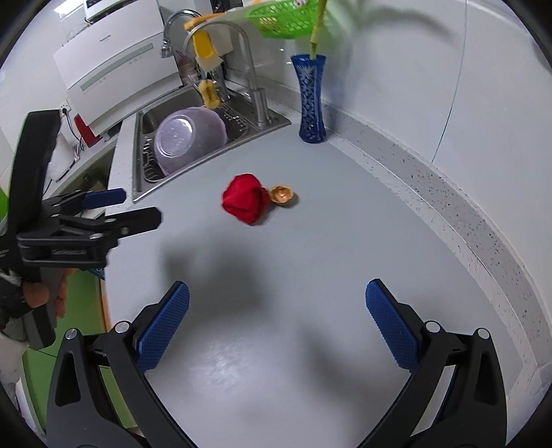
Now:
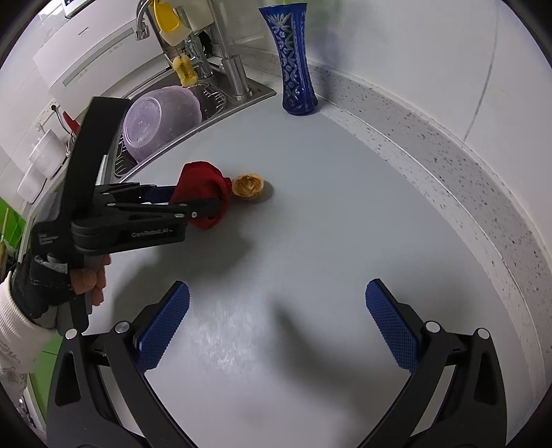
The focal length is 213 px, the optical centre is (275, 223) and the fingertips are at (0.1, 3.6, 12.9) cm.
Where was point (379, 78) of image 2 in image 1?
[374, 117]
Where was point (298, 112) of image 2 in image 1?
[312, 140]
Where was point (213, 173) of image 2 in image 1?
[257, 183]
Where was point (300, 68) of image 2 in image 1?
[316, 107]
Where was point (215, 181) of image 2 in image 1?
[259, 189]
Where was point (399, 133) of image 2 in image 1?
[386, 158]
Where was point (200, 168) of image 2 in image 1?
[248, 179]
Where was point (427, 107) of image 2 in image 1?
[405, 139]
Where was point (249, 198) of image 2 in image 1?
[282, 203]
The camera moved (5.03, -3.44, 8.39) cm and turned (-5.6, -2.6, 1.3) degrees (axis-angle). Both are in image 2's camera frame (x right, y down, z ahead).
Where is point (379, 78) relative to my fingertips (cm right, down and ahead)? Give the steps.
Same point in image 1: (374, 117)
Lens distortion: too large to triangulate
Estimated depth ≈ 19.4 cm
Right of the camera ≈ 12.9 cm
Down from the camera ≈ -18.1 cm
From the fingertips = (right, down, depth) - fingertips = (12.9, -18.1, 19.4) - (0.1, 3.6, 12.9) = (12.8, -21.7, 6.5) cm
Between the fingers? no
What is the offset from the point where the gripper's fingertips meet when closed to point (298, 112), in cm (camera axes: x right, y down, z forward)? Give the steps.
Same point in image 1: (312, 140)
Lens distortion: significant, but it mostly cancels in the depth
With the camera's turn undone = (312, 140) rotated by (5.6, 2.6, -1.3) degrees = (322, 113)
Parallax in x = 322 - 298 = 24 px
Pixels from centre = 322 - 275 = 47 px
Depth = (focal length · move right - pixels from centre · move ahead) / parallax = (213 · 5.03 - 47 · 8.39) / 24 = (1071.39 - 394.33) / 24 = 677.06 / 24 = 28.2 cm
Right of the camera ≈ 3.4 cm
Down from the camera ≈ -16.4 cm
From the fingertips = (right, down, depth) - fingertips = (3.4, -16.4, 28.2) - (0.1, 3.6, 12.9) = (3.3, -20.0, 15.3) cm
Between the fingers? no
